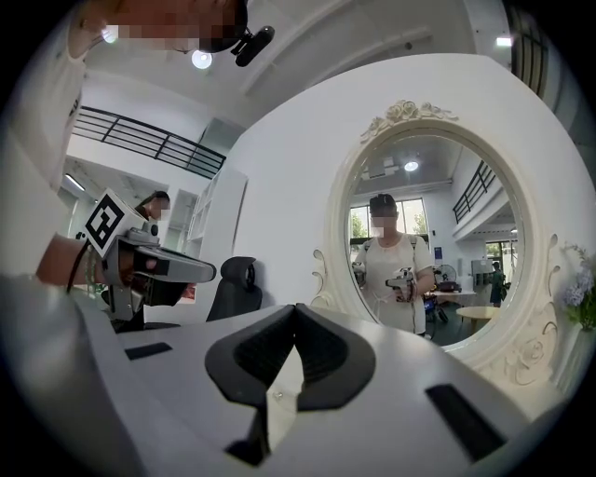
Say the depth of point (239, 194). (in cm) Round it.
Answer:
120
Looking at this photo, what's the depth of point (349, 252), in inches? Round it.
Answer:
14
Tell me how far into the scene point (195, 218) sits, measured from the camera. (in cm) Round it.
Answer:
144
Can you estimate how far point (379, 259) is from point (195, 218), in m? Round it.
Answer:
1.83
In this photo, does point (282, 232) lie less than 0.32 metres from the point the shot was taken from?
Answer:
Nope.
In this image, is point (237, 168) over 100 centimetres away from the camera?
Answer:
Yep.
